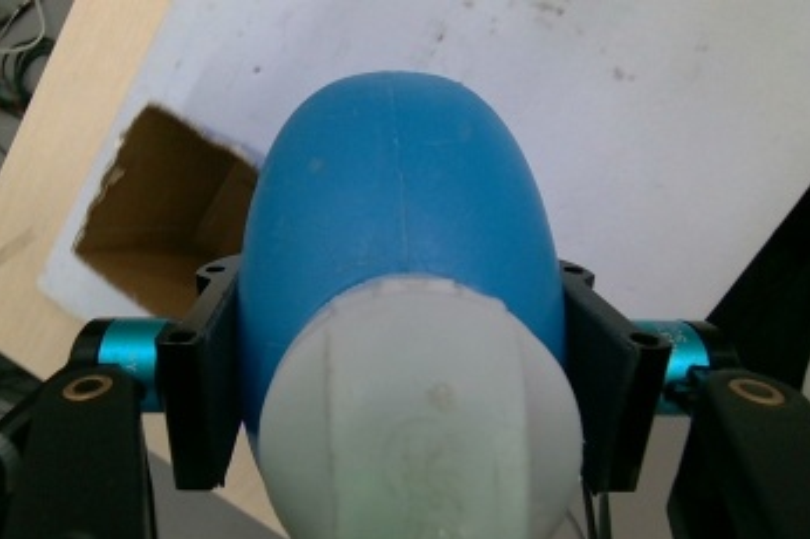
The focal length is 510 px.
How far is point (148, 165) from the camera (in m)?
0.31
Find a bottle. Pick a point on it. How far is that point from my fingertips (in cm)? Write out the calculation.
Where the fingertips would meet: pixel (387, 315), depth ≈ 11.4 cm
Bottle: pixel (399, 198), depth ≈ 8.3 cm
Forward = object depth − fingertip depth = 8.3 − 11.4 = -3.1 cm
Right of the fingertips ≈ -0.1 cm
Down from the fingertips ≈ -2.1 cm
Straight-line distance = √(forward² + right² + down²) = √((-3.1)² + (-0.1)² + (-2.1)²) = 3.7 cm
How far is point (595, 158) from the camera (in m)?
0.39
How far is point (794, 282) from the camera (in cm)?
48.4
